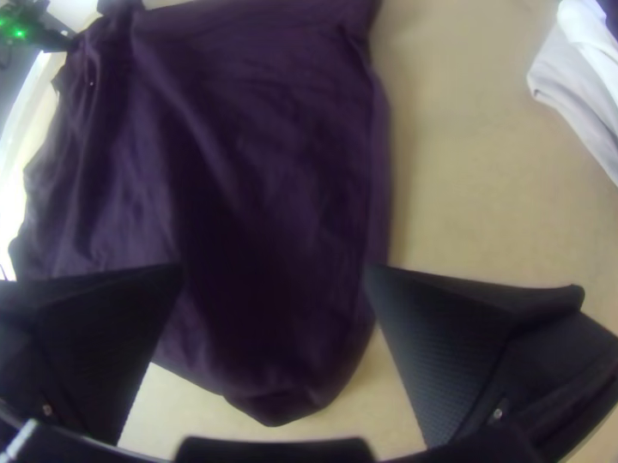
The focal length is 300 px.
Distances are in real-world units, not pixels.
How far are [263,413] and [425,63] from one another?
30.3cm

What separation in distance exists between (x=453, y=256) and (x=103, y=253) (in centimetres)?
31.9

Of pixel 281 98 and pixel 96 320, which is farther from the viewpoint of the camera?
pixel 281 98

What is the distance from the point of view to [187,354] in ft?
0.65

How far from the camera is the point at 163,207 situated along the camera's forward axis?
8.62 inches

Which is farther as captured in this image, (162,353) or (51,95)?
(51,95)

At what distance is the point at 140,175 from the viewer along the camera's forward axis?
24.4cm

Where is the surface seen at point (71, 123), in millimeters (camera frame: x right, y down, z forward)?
(-336, -146, 297)

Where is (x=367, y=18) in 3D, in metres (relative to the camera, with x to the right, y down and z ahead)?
(0.061, -0.194, 0.218)

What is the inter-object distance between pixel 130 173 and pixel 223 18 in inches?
7.99

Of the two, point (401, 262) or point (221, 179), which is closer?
point (401, 262)

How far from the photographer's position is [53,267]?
28.5 cm

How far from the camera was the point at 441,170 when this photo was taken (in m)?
0.19

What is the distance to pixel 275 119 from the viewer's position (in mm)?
222

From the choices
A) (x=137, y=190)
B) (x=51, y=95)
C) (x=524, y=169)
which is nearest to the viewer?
(x=524, y=169)

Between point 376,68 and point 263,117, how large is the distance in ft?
0.34

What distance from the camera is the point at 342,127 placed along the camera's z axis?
0.673 ft

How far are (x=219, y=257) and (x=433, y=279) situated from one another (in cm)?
16.5

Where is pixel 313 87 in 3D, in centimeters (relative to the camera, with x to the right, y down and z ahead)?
(0.6, -11.4, 21.6)

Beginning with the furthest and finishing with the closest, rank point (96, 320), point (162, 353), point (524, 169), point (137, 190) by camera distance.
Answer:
point (137, 190), point (162, 353), point (524, 169), point (96, 320)

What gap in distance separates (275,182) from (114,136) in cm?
21.7

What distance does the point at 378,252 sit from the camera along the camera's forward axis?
193 millimetres

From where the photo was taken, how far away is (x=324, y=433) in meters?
0.19
